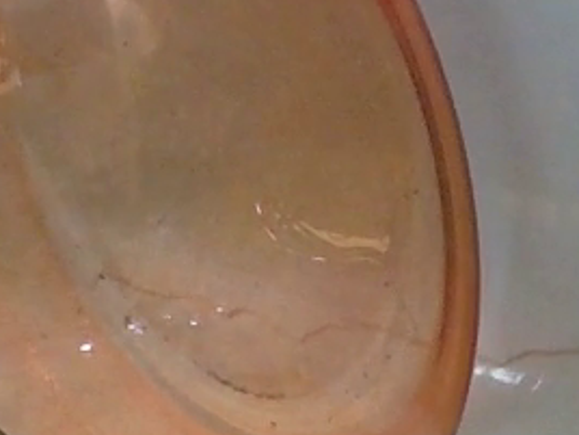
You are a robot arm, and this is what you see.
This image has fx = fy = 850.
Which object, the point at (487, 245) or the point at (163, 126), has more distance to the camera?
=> the point at (163, 126)
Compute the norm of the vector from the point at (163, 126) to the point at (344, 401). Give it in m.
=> 0.045 m
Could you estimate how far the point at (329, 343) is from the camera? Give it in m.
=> 0.114 m
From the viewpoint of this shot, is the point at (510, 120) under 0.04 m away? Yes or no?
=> no
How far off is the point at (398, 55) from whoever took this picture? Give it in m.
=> 0.096 m
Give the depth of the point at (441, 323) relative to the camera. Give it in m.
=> 0.101 m
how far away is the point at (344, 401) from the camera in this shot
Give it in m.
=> 0.114 m
